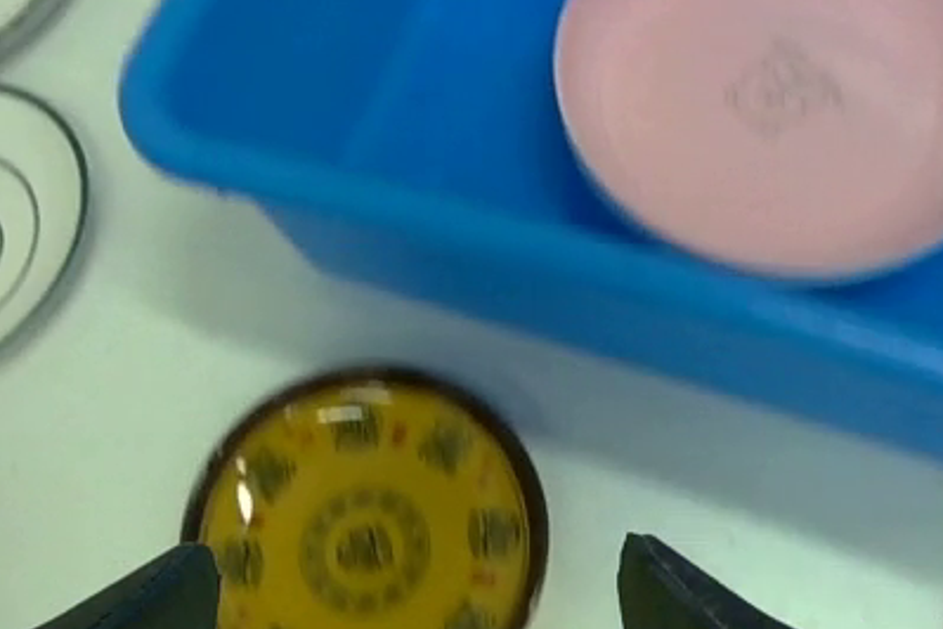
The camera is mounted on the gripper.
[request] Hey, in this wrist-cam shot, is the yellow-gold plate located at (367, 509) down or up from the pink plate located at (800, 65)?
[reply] down
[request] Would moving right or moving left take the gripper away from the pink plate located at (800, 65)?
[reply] left
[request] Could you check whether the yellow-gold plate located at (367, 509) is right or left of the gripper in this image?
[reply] left
